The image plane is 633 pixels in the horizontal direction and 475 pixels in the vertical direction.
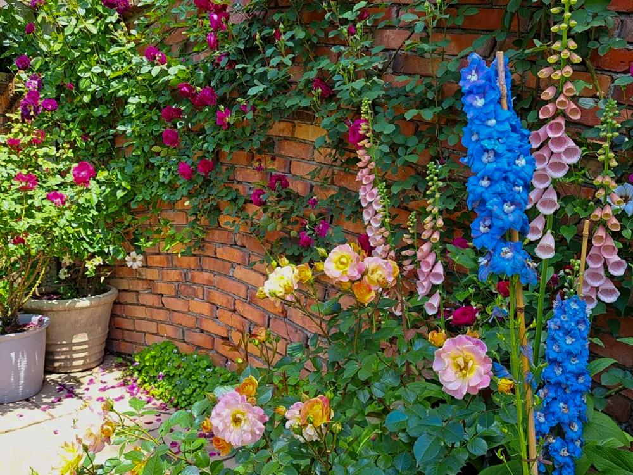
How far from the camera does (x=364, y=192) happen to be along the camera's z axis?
1.48 metres

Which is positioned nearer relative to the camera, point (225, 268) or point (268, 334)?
point (268, 334)

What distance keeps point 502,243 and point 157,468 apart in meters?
0.67

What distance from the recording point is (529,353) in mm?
859

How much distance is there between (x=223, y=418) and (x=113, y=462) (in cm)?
31

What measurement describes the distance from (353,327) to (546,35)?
86 centimetres

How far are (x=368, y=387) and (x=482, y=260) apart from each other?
378mm

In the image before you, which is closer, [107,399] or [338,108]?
[107,399]

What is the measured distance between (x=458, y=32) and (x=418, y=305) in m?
0.77

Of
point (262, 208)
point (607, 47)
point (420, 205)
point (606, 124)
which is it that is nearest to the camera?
point (606, 124)

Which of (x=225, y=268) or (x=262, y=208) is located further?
(x=225, y=268)

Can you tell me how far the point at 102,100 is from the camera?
9.14ft

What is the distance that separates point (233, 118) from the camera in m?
2.03

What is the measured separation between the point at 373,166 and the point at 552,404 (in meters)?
0.74

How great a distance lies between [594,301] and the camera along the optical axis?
1.09 m

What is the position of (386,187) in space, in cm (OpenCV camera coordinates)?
(22, -16, 169)

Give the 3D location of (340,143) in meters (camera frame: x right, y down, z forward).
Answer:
(0.08, -0.31, 1.79)

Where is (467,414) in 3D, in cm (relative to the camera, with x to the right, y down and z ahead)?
(25, 30, 90)

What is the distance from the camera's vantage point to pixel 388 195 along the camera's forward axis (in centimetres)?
163

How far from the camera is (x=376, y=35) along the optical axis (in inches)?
66.1

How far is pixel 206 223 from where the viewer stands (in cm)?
250

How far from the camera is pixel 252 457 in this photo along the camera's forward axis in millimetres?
990

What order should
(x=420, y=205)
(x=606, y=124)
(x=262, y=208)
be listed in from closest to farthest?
(x=606, y=124), (x=420, y=205), (x=262, y=208)
